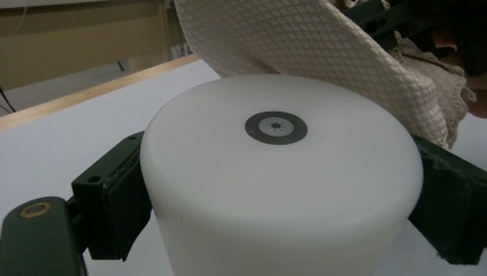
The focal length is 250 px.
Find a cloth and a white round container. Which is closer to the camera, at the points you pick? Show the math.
Cloth: at (256, 37), depth ≈ 11.5 cm
White round container: at (283, 202), depth ≈ 5.1 cm
Depths: 5.1 < 11.5
Answer: white round container
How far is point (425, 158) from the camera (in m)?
0.07
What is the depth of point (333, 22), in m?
0.10
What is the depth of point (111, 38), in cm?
154.4
